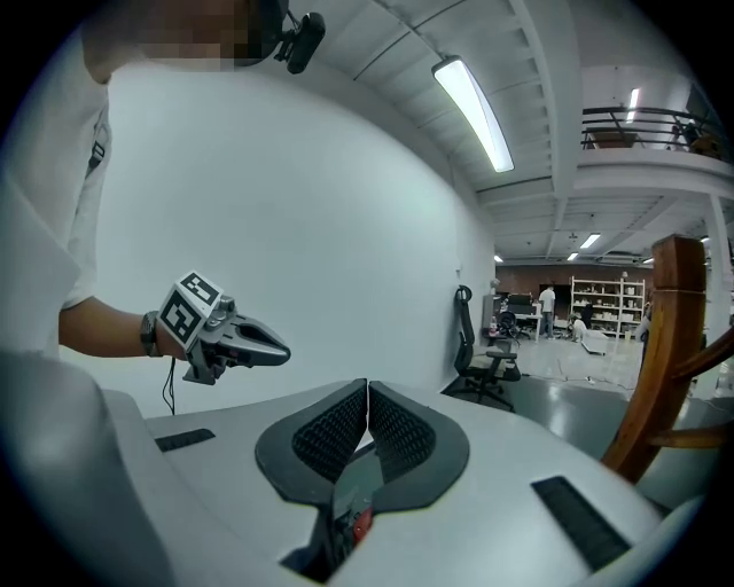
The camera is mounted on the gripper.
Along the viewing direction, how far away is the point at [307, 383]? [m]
0.68

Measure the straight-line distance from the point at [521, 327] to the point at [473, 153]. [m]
4.86

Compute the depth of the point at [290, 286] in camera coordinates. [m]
0.62

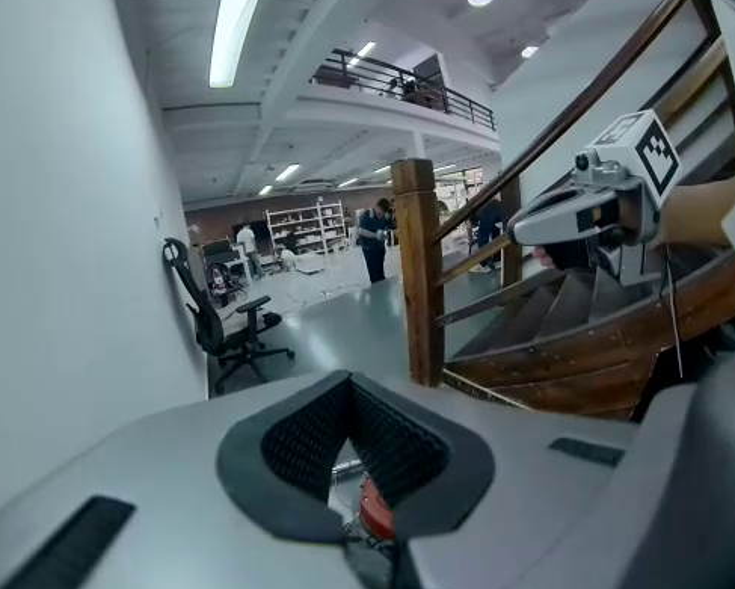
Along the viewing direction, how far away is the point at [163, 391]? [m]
0.65

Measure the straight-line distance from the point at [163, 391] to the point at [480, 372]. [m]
1.47

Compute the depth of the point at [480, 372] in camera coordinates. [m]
1.18

